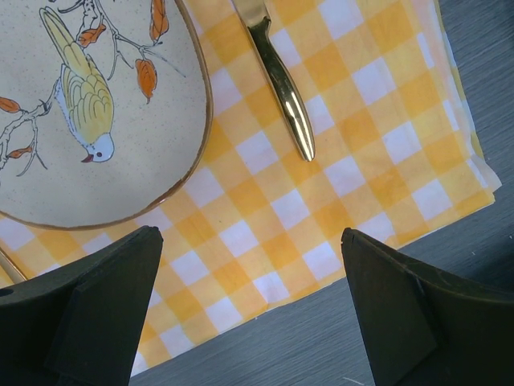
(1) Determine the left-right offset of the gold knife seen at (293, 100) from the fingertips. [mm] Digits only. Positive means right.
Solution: +30
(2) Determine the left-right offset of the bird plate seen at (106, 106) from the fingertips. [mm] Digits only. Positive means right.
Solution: -103
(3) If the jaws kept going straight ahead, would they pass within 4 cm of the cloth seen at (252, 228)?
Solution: no
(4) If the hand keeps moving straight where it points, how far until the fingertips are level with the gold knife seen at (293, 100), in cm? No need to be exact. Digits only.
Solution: 12
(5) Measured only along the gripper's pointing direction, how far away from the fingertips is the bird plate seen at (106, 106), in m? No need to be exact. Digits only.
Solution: 0.11
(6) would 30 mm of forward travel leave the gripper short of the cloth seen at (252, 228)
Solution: yes
